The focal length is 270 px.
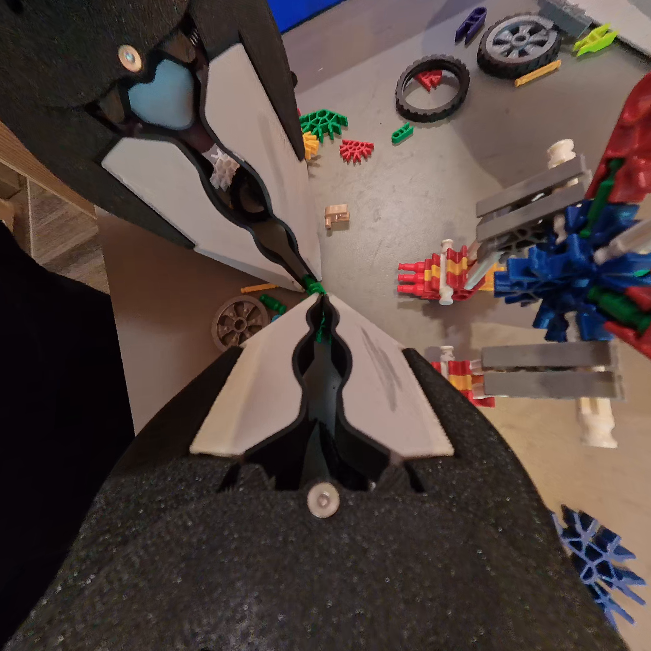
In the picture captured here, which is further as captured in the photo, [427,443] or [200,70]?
[200,70]

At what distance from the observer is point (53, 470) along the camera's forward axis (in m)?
0.165

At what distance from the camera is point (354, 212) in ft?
0.575

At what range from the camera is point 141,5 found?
0.260 ft

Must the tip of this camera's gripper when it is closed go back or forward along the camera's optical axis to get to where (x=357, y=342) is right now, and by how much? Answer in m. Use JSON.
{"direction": "back", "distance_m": 0.053}

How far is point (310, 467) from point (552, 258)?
13.4cm

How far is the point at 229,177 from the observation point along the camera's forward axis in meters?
0.199

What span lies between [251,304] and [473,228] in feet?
0.453

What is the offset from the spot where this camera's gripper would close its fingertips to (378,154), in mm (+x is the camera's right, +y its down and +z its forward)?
(35, -99, 30)

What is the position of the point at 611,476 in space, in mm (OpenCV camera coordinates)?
(120, 63, 114)

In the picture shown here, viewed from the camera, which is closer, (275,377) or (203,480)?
(203,480)

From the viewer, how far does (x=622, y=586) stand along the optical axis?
0.100 meters

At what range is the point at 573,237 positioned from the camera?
0.202ft

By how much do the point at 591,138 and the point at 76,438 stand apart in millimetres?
359

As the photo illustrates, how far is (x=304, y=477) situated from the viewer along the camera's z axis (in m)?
0.142

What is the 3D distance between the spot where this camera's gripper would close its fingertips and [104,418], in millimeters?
185

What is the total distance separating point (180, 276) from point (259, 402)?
15.7 centimetres

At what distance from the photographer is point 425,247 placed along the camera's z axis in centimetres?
15.8

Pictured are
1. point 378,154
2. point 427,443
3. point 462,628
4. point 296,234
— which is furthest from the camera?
point 378,154

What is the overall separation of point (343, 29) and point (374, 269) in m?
0.212

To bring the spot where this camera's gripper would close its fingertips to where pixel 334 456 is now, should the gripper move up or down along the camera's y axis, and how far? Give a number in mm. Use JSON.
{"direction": "down", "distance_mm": 83}

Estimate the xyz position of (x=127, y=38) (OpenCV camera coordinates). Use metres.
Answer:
(-0.059, -0.086, 0.082)

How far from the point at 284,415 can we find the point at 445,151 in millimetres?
186

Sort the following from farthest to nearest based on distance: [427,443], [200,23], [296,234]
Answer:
[296,234] > [200,23] > [427,443]

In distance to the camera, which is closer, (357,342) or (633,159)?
(633,159)

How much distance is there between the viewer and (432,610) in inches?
1.55

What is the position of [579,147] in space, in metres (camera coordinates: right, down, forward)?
(0.141, -0.099, 0.152)
